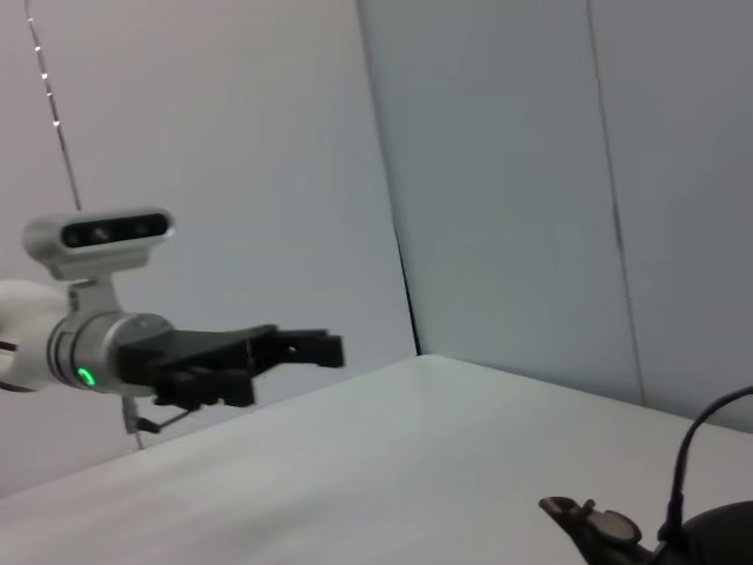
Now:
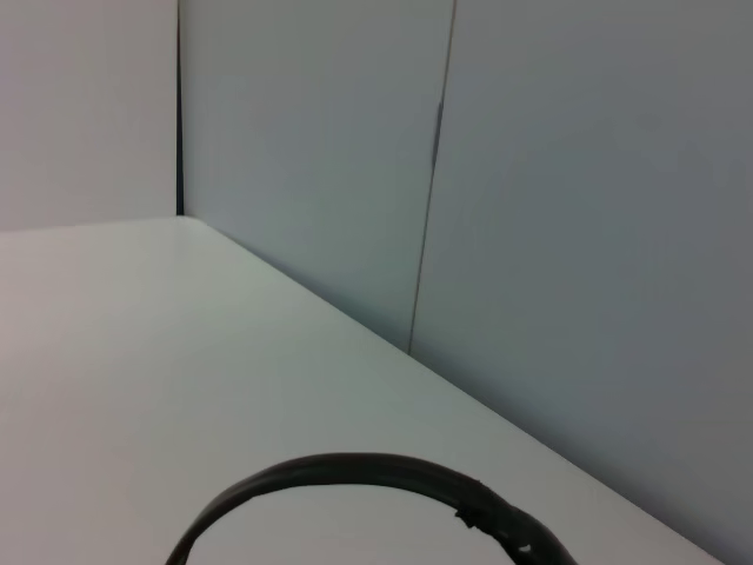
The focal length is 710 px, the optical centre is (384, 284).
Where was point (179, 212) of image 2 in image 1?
[419, 353]
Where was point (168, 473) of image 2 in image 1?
[496, 508]
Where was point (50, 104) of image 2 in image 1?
[319, 294]
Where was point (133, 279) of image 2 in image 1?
[408, 403]
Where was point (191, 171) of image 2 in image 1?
[421, 318]
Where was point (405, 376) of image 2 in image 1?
[649, 420]
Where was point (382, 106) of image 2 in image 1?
[567, 221]
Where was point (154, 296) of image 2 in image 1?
[429, 410]
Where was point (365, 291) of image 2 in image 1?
[592, 367]
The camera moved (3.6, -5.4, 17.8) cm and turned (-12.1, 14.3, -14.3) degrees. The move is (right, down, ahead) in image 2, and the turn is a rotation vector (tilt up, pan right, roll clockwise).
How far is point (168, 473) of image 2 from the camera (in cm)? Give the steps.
Same point in image 1: (496, 508)
Lens distortion: small
With the camera's turn undone = (496, 508) rotated by (12.1, -14.3, 14.3) degrees = (280, 350)
Disparity in y = 350 - 473 = -123 px
Pixels from centre = 350 - 284 = 66 px
Depth = (focal length * move down - pixels from centre * move ahead) / disparity = (710 * (-5.4) - 66 * 17.8) / (-123) = (-3834 - 1174.8) / (-123) = -5008.8 / (-123) = 40.7 cm
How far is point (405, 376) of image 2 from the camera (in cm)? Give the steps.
Same point in image 1: (649, 420)
Lens distortion: small
With the camera's turn undone = (649, 420) rotated by (12.1, -14.3, 14.3) degrees = (438, 301)
Disparity in y = 301 - 376 = -75 px
Pixels from centre = 301 - 284 = 17 px
Depth = (focal length * move down - pixels from centre * move ahead) / disparity = (710 * (-5.4) - 17 * 17.8) / (-75) = (-3834 - 302.6) / (-75) = -4136.6 / (-75) = 55.2 cm
